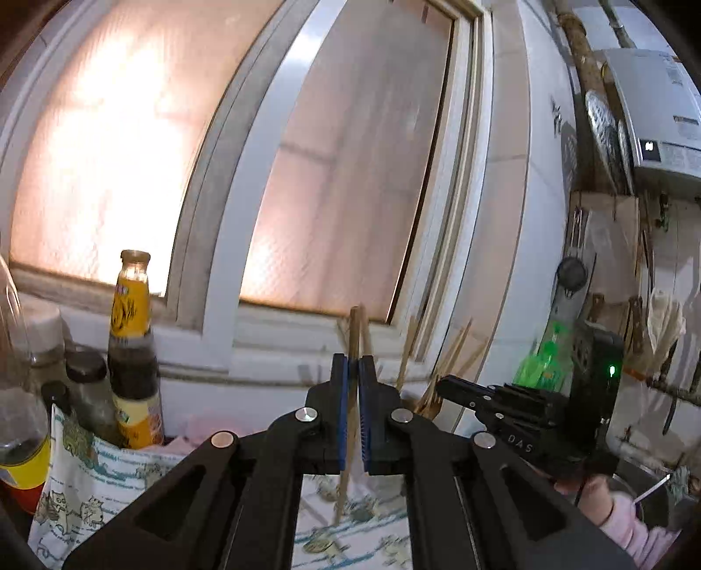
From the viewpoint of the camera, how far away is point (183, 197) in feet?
0.843

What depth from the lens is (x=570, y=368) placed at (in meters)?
0.417

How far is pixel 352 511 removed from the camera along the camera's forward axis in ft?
0.777

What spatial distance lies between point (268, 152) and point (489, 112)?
1.546ft

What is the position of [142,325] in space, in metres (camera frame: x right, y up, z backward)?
(-0.188, -0.029, -0.194)

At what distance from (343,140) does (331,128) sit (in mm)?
29

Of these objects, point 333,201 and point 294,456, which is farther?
point 333,201

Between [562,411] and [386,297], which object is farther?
[386,297]

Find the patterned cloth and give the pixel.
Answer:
(110, 478)

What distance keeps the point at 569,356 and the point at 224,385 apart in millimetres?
643

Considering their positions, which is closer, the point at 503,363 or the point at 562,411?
the point at 562,411

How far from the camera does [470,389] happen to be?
7.74 inches

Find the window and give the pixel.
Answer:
(132, 145)

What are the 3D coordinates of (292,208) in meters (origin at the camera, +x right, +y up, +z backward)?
(-0.084, 0.127, -0.387)

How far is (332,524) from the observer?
214 mm

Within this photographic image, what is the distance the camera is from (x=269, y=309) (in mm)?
395

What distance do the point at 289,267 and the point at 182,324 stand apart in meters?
0.184

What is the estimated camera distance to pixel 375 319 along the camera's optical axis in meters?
0.507

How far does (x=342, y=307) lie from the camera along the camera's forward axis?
46.7 cm
